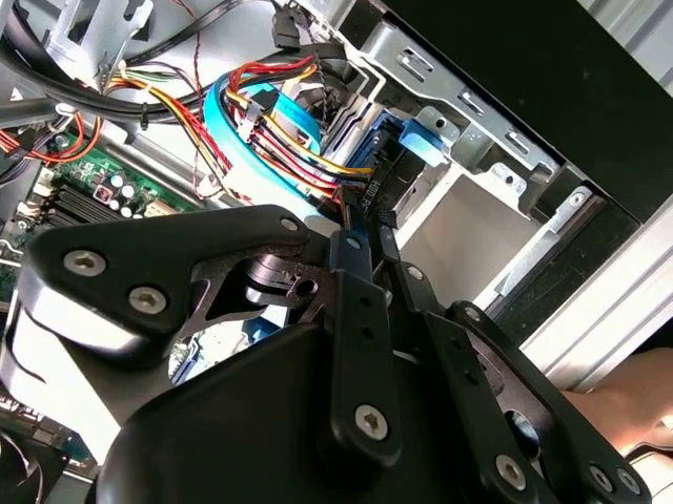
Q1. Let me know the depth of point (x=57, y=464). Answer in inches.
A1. 12.5 inches

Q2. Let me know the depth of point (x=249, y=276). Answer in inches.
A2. 4.2 inches

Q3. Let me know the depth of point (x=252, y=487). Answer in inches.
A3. 2.1 inches

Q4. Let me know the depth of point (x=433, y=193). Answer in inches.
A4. 6.5 inches

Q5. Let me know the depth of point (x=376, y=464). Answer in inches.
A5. 2.3 inches

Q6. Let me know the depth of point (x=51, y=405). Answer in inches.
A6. 2.9 inches

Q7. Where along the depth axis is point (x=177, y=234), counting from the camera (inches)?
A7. 3.4 inches

